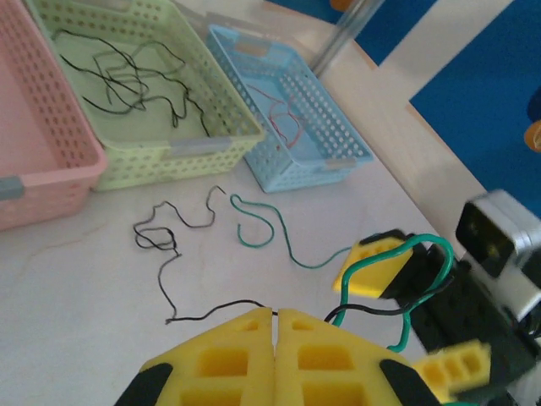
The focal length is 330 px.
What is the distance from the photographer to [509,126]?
2.047 feet

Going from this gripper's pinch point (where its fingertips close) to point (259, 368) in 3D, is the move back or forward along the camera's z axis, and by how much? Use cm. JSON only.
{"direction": "back", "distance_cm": 3.1}

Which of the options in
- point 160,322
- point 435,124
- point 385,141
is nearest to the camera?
point 160,322

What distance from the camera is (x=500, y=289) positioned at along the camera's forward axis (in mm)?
215

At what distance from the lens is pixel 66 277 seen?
288 mm

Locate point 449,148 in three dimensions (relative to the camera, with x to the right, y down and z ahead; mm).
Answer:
(378, -115, 701)

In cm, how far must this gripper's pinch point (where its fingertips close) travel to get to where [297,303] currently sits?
32.6

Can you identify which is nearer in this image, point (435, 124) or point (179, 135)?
point (179, 135)

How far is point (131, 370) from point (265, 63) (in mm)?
565

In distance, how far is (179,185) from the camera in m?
0.415

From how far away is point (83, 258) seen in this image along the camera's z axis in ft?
0.999

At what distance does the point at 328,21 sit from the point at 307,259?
58.2 cm

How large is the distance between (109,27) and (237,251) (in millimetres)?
379

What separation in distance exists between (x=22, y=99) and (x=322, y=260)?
414mm

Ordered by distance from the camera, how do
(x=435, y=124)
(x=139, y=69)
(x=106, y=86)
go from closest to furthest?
1. (x=106, y=86)
2. (x=139, y=69)
3. (x=435, y=124)

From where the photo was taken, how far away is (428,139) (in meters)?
0.726

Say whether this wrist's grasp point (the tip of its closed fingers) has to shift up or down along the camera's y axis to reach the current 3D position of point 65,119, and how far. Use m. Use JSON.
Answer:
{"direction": "up", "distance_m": 0.114}

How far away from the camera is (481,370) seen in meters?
0.183

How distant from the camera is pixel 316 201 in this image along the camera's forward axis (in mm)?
550

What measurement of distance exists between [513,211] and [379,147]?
640mm

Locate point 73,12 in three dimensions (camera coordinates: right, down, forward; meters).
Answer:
(-0.264, -0.255, 0.440)

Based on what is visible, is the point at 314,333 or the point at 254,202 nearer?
the point at 314,333

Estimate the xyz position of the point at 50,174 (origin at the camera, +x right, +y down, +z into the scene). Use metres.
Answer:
(-0.165, -0.021, 0.246)

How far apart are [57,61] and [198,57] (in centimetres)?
21.4

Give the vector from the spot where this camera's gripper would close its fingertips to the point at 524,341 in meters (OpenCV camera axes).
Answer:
(0.153, 0.050, 0.108)

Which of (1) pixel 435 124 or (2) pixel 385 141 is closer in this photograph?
(1) pixel 435 124

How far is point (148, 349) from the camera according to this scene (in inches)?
11.40
